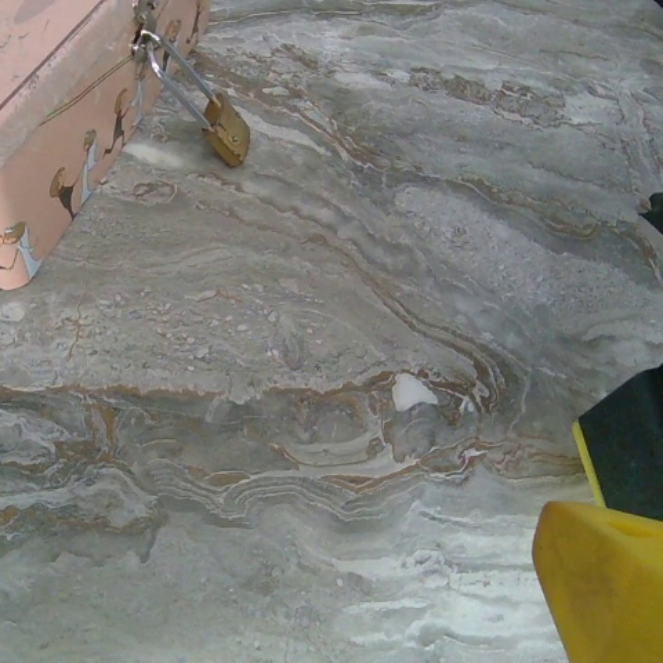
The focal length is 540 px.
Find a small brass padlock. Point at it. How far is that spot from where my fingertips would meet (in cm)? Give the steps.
Where the fingertips would meet: pixel (260, 536), depth ≈ 9.3 cm
Small brass padlock: pixel (225, 130), depth ≈ 27.7 cm
Ahead = object depth − fingertip depth = 27.7 − 9.3 = 18.4 cm
Right of the fingertips ≈ -1.5 cm
Down from the fingertips ≈ -13.9 cm
Distance = √(ahead² + right² + down²) = √(18.4² + (-1.5)² + (-13.9)²) = 23.1 cm
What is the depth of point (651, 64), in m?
0.435
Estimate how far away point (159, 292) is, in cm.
24.8
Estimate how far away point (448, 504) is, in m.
0.225
